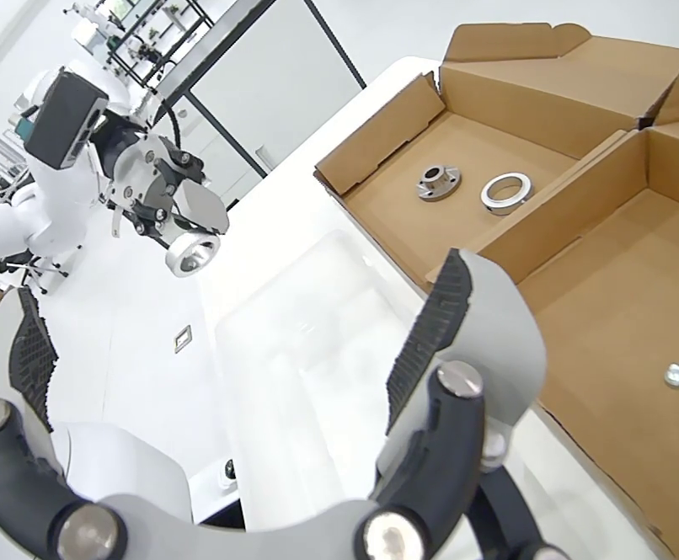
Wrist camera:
Operator: Estimate depth: the point at (152, 257). Report lengths in metres. Reply in plain English.
Robot: From the viewpoint of this photo, the point at (152, 257) is 2.795m away.
Operator: depth of the flanged hub located at (439, 180)
Report lengths in metres. Reply in plain English.
Robot: In camera coordinates, the flanged hub located at (439, 180) has a depth of 0.543m.
Operator: how far is it the point at (336, 157) to the flanged hub located at (439, 180)
Report lengths in metres. Reply in plain English.
Robot: A straight line from the point at (336, 157) to the flanged hub located at (439, 180) would be 0.165m long.
